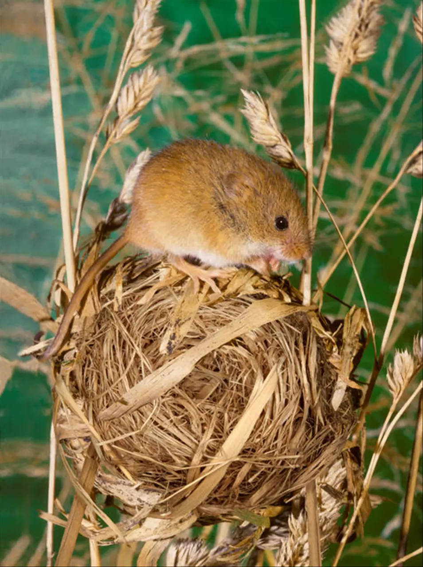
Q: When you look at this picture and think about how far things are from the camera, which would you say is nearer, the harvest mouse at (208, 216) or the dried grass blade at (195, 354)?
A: The dried grass blade
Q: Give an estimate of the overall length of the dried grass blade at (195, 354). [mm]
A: Approximately 60 millimetres
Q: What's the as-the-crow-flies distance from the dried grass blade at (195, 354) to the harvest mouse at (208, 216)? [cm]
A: Approximately 5.6 centimetres
